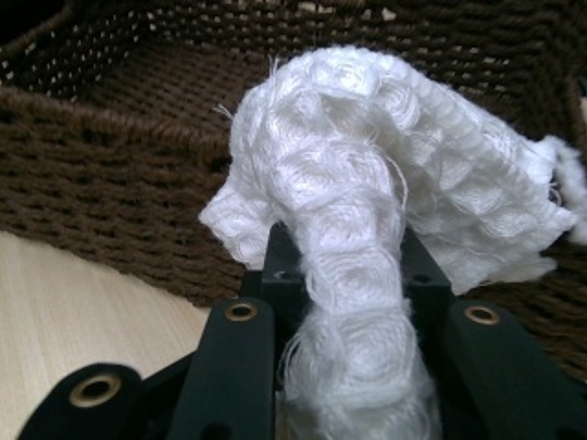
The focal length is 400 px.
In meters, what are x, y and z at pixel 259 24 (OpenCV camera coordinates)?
(-0.031, -0.181, 0.367)

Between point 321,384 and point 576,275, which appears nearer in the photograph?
point 321,384

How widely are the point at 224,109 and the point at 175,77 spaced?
0.073 metres

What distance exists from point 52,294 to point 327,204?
222 mm

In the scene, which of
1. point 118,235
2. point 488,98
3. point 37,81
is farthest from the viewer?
point 488,98

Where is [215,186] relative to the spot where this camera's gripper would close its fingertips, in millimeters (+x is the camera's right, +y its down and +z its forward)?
(-39, -19, 33)

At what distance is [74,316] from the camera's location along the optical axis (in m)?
0.227

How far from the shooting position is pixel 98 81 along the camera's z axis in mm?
363

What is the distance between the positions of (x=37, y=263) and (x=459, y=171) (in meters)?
0.257

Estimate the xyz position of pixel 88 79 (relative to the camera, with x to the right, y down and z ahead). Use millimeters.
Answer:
(-181, -125, 354)

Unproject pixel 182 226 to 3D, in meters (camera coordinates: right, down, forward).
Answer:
(-0.049, 0.003, 0.175)

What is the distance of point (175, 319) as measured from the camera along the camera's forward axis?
22.4 centimetres

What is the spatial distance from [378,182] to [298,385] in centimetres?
4.3

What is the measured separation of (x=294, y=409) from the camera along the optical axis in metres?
0.074

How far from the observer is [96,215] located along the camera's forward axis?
0.643ft

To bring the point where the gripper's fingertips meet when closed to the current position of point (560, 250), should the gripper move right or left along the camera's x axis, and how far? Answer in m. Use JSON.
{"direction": "right", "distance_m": 0.059}

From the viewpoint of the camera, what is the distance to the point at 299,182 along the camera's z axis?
0.268ft

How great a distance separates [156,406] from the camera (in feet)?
0.209

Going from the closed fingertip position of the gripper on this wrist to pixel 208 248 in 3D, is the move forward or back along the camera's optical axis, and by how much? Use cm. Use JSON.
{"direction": "forward", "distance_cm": 6.8}

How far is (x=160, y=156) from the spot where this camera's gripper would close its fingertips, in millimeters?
74

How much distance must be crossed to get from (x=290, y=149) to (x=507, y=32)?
0.308 m

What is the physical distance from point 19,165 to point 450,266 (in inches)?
7.59

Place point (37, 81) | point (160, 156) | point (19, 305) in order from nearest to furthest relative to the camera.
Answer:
point (160, 156) → point (19, 305) → point (37, 81)

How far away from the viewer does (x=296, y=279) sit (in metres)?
0.076

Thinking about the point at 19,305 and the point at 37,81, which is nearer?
the point at 19,305

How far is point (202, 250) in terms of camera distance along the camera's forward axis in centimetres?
18.3

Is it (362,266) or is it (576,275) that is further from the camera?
(576,275)
